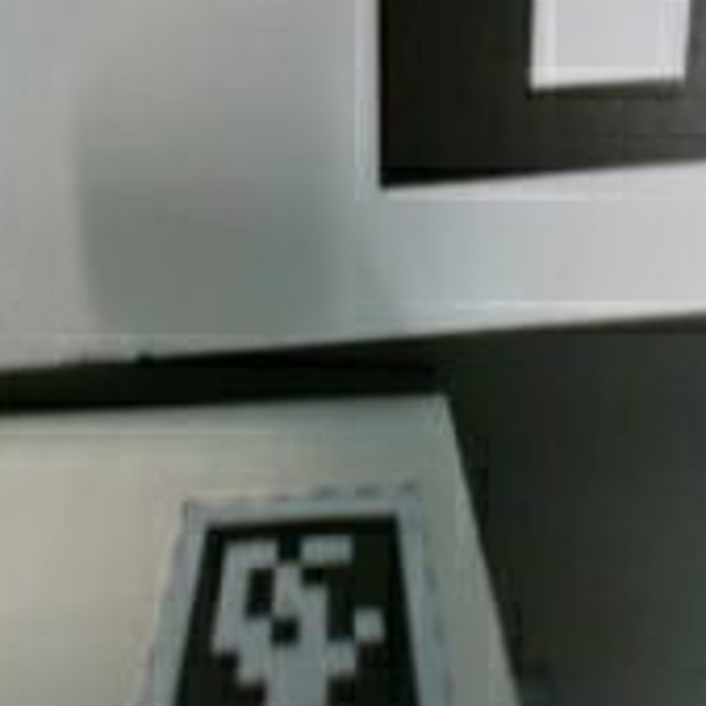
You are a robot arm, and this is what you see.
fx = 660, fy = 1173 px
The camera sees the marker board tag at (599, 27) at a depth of 7.6 centimetres.
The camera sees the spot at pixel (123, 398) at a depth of 8.3 centimetres.
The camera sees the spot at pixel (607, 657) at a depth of 9.5 centimetres.
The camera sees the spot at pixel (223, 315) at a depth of 8.1 centimetres.
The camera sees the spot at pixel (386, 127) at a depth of 7.7 centimetres.
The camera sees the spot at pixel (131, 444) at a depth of 8.0 centimetres.
